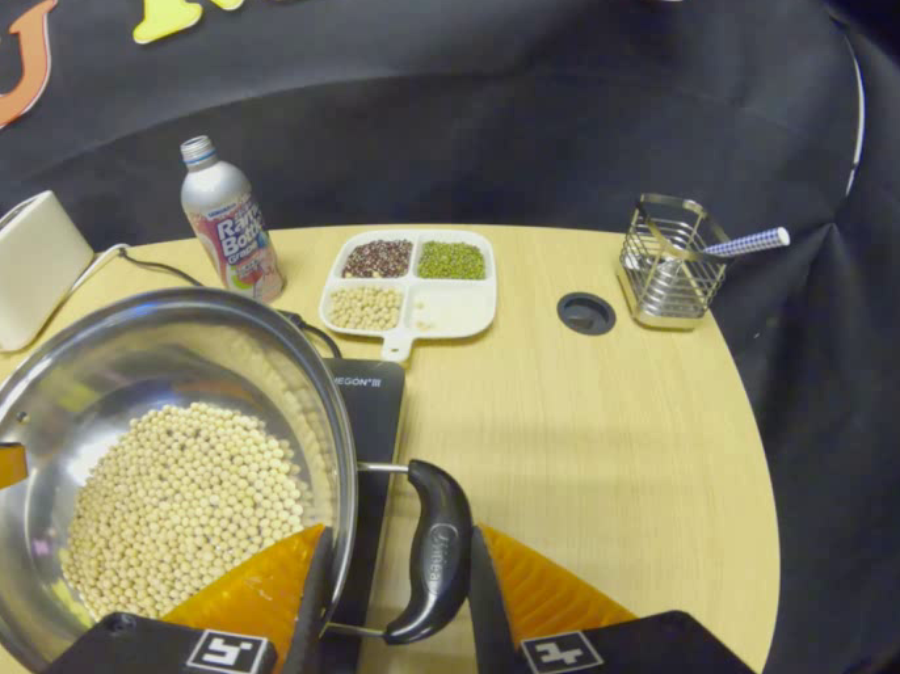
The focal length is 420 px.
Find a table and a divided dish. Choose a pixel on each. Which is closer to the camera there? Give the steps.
Table: pixel (585, 314), depth ≈ 33.1 cm
Divided dish: pixel (413, 282), depth ≈ 36.9 cm
Depths: 33.1 < 36.9
Closer: table
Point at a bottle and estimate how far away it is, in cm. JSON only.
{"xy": [227, 222], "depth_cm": 32.2}
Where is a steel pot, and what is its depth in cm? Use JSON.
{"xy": [127, 348], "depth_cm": 22.4}
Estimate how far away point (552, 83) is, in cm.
34.2
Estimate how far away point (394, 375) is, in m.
0.27
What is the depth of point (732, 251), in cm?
21.4
